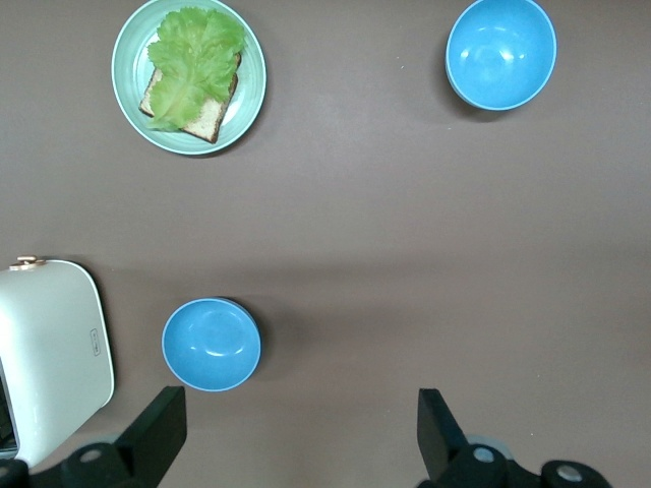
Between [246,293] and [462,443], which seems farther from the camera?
[246,293]

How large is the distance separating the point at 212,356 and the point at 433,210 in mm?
383

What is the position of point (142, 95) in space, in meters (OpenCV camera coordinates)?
(-0.246, -0.203, 0.518)

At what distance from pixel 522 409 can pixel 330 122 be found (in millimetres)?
521

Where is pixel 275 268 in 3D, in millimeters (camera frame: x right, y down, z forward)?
(-77, 30, 570)

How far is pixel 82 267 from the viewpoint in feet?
1.870

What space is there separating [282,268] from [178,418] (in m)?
0.426

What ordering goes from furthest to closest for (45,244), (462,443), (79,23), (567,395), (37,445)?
(567,395) > (45,244) > (79,23) > (37,445) > (462,443)

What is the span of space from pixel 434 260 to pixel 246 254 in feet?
0.888

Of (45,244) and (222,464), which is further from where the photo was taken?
(222,464)

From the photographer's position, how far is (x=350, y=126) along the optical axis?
21.10 inches

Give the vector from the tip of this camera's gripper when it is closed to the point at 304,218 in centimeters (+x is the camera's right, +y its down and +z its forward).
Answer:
(-2.4, -10.5, 39.3)

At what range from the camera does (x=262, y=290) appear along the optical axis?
0.576 m

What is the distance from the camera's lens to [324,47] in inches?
20.43

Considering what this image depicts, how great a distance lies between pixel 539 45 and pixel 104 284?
67.6 centimetres

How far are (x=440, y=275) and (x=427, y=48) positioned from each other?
1.017 feet

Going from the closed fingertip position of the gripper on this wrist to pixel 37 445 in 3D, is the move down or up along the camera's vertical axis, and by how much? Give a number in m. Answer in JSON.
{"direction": "down", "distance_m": 0.165}

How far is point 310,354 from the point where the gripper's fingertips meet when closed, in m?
0.440

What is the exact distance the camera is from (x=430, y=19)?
1.684 feet

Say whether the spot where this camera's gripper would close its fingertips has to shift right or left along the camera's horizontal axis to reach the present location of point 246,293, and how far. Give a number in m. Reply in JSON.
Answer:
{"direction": "left", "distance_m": 0.109}

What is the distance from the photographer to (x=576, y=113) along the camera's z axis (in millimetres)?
532

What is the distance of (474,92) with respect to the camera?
0.517 metres

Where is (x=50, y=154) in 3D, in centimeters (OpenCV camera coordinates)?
(-38.6, -13.1, 54.2)

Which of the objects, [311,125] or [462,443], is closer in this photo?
[462,443]

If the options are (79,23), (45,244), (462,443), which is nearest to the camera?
(462,443)

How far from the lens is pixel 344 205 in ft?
1.819

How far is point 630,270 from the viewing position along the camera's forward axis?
56.9cm
